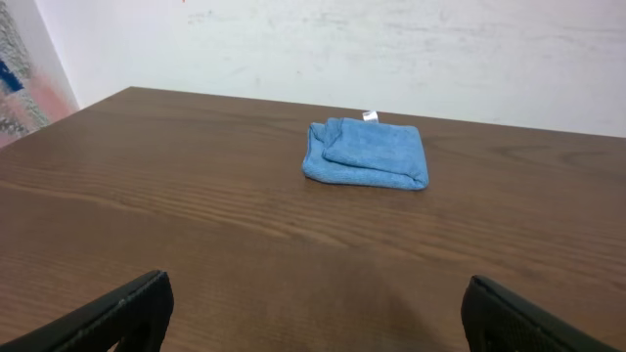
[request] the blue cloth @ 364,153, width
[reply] about 15.4 cm
